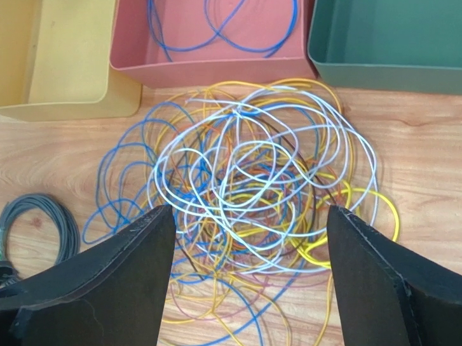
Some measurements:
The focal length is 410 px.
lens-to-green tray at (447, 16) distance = 35.5 cm
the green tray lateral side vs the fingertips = Right
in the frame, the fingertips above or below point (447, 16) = Below
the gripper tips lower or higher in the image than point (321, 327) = Higher
